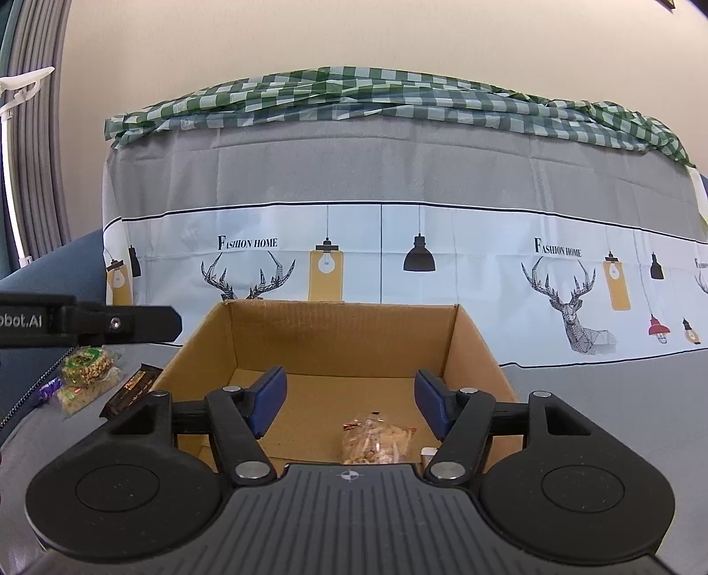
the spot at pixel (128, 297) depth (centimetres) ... 54.2
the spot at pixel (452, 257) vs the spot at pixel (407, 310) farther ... spot at pixel (452, 257)
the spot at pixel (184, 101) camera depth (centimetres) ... 50.2
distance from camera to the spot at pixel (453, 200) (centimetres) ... 57.1
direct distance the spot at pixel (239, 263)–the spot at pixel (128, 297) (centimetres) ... 24.2
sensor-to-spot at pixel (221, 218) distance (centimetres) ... 58.8
